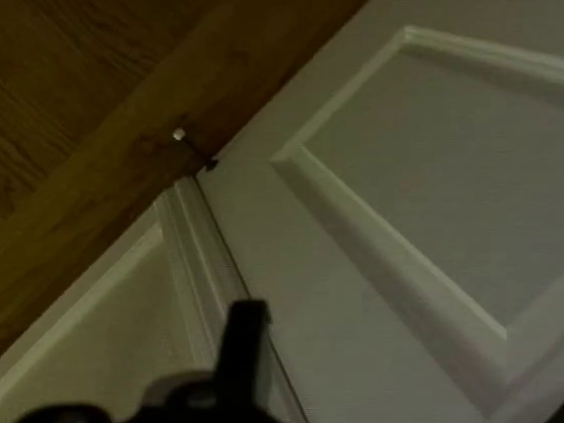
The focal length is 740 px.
<question>How much distance separates the camera from the point at column 499, row 171 in centimeters?</question>
<answer>60.2 cm</answer>
<question>What depth would a depth sensor at the camera report for the point at column 373, row 186 in centimeters?</question>
<answer>74.4 cm</answer>
<question>How far does the point at column 422, row 151 lie from the point of view of this shot in centimeters?</question>
<answer>72.2 cm</answer>
<question>What distance separates the point at column 134, row 320 from the point at column 145, row 102 in centimeters?</question>
<answer>37.6 cm</answer>
